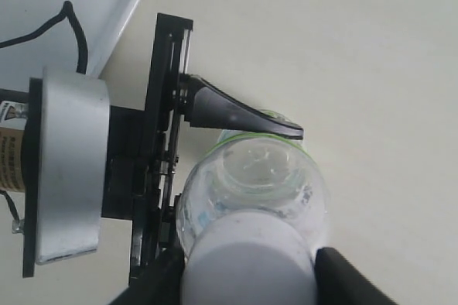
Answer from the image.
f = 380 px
| viewer distance to the round white cap at <250, 291> | 10.3 cm. |
| in-hand camera vertical offset from the tool axis to the tray at <32, 19> | Up by 8.0 cm. |
| remaining stroke from the gripper tips to the tray at <32, 19> | 27.7 cm. |
| sideways alignment to the tray at <32, 19> | Left by 19.3 cm. |
